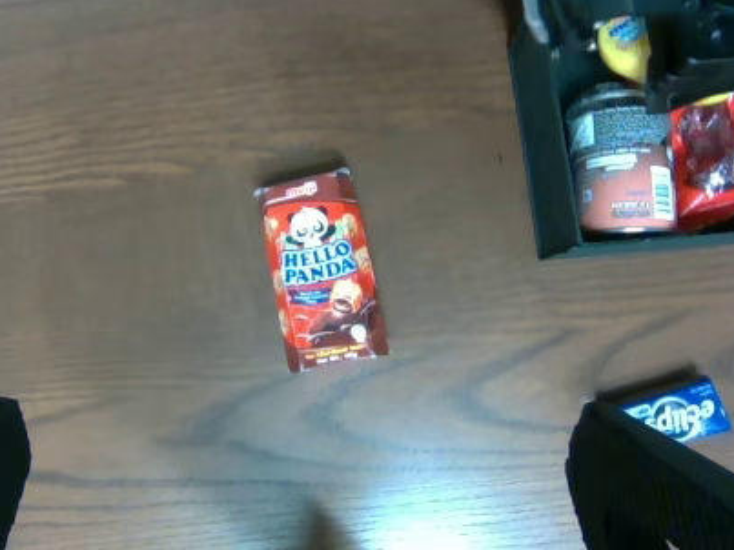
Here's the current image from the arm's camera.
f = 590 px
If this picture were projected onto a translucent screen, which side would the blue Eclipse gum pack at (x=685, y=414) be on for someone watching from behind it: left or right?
Left.
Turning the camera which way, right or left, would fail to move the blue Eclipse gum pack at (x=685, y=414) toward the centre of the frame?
Left.
